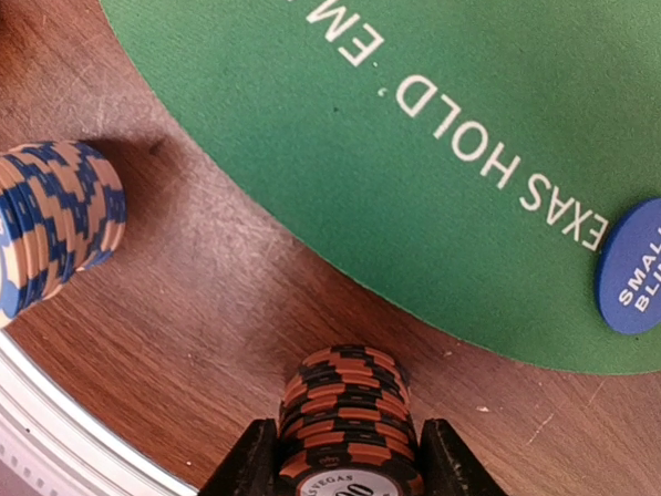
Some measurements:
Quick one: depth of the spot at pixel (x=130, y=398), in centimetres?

12.6 cm.

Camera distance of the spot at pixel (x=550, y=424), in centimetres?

12.0 cm.

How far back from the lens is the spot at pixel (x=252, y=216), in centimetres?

10.1 cm.

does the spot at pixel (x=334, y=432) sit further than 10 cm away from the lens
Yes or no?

No.

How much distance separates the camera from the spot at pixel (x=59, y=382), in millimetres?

128 mm.

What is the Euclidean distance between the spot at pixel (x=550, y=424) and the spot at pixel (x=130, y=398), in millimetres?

167 mm.

